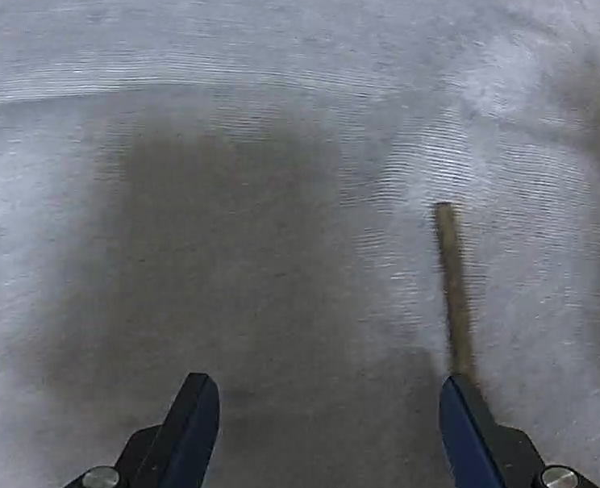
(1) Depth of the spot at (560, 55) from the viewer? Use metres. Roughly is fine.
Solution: 0.19
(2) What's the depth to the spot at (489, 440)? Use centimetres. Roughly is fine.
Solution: 9
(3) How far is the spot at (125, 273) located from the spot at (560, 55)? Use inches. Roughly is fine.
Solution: 8
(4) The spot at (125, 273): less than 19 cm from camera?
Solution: Yes
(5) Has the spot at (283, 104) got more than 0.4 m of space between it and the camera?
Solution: No
